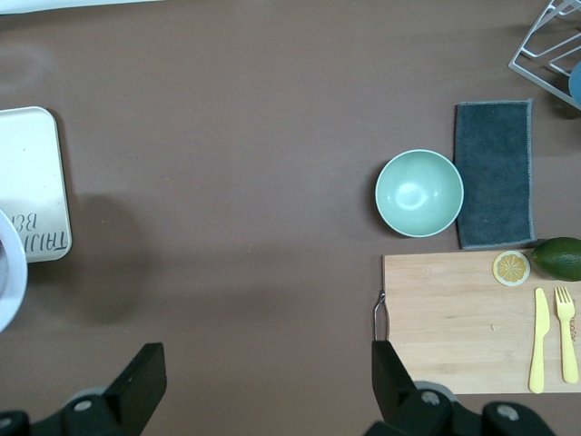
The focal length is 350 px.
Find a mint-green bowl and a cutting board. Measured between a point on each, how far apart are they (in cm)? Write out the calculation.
Mint-green bowl: pixel (418, 188), depth ≈ 57.1 cm
Cutting board: pixel (463, 326), depth ≈ 57.3 cm
Offset across the image ≈ 23.8 cm
Depth offset = 57.3 − 57.1 = 0.2 cm
Total distance = √(offset across the image² + depth offset²) = √(23.8² + 0.2²) = 23.8 cm
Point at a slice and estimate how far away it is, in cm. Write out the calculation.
Pixel: (511, 267)
Edges: (493, 268), (530, 268)
Size in pixels = 530 − 493 = 37 px
Physical size ≈ 5.9 cm
Depth = focal length × physical size ÷ size in pixels = 350 × 5.9 ÷ 37 = 55.8 cm
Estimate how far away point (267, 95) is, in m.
0.589
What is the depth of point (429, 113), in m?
0.579
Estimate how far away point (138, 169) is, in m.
0.602
